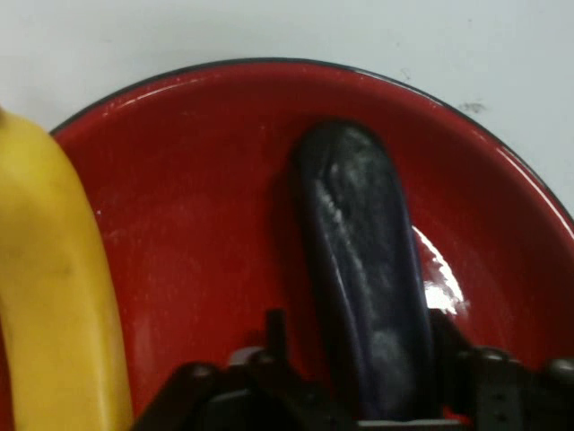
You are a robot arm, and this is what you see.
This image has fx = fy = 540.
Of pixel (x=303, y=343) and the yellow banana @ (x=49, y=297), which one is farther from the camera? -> Pixel (x=303, y=343).
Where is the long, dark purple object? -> It is in the red dish.
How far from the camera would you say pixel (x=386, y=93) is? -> 8.0 in.
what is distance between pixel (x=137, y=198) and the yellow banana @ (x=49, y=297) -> 2.5 in.
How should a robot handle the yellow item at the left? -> Grip it gently around the middle so it doesn't get squashed or bruised.
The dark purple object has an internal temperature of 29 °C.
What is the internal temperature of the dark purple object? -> Its internal temperature is 29 °C.
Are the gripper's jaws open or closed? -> Open, with jaws apart
